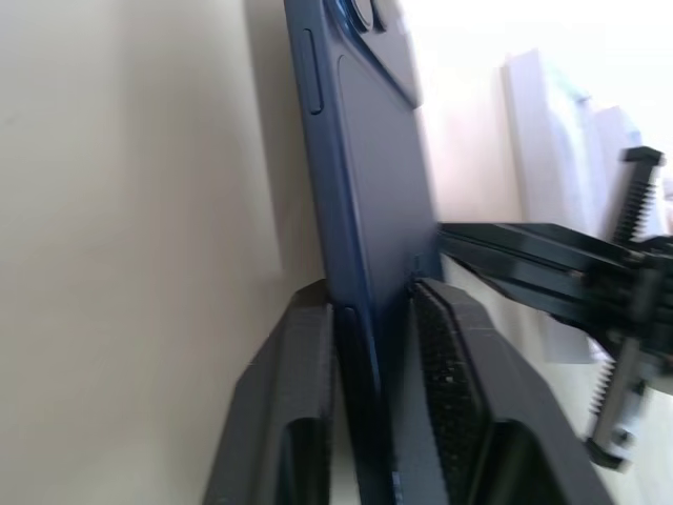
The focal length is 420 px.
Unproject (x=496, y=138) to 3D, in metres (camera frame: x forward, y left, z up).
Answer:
(0.229, -0.089, 0.065)

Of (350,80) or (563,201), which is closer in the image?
(350,80)

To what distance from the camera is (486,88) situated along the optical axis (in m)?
0.227

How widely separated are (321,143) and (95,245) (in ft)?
0.161

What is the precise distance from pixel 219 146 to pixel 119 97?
0.024 metres

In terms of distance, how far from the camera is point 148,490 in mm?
81

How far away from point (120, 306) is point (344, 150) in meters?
0.055

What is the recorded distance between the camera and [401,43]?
134 millimetres

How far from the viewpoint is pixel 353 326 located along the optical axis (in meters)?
0.080

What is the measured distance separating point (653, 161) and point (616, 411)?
0.329 feet

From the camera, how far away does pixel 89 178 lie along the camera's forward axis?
3.23 inches

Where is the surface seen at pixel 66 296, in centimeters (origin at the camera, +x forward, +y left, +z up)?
(7.7, 5.0, -0.8)

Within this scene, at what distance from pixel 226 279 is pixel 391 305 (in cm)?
3.9

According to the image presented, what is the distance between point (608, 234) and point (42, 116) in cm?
19.1

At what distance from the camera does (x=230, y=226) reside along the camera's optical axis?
0.332 feet

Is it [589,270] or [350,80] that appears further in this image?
[589,270]

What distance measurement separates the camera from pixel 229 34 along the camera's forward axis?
109mm

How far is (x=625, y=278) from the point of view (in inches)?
5.76

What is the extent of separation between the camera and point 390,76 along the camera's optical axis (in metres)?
0.121

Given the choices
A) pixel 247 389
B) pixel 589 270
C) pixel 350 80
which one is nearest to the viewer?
pixel 247 389

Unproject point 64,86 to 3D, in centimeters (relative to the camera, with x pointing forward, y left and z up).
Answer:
(8.1, 5.4, 3.4)

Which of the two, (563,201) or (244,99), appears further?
(563,201)

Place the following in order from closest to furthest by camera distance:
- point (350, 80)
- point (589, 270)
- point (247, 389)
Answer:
point (247, 389) < point (350, 80) < point (589, 270)
